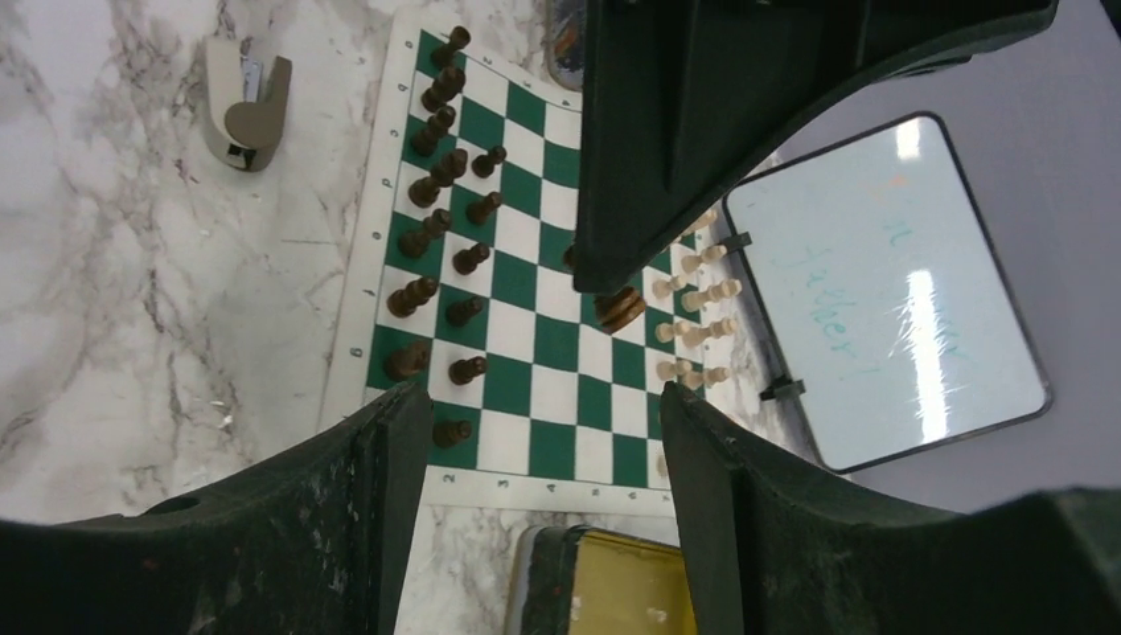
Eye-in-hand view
Prompt: Is the board located at (x=877, y=278) small enough across to fit a 10 centimeters opening?
Response: nope

Prompt: Which lies at the greater depth: the dark pawn located at (x=488, y=159) or the board located at (x=877, y=278)?
Response: the board

Prompt: The dark pawn located at (x=488, y=159) is how far from the board located at (x=877, y=278)?
Response: ~38.0 centimeters

Prompt: What is the length of the board located at (x=877, y=278) at its widest or tallest, whichever is longer?
Response: ~29.3 centimeters

